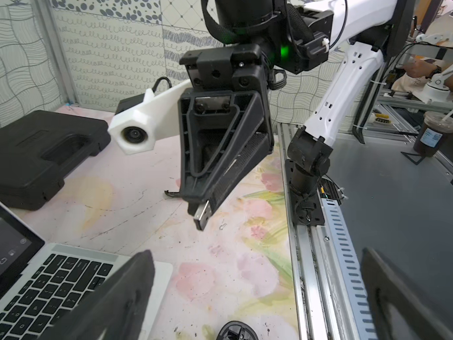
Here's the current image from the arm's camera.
Is the laptop less than 20 cm from the gripper's fingertips? Write 1 for yes and 0 for no.
0
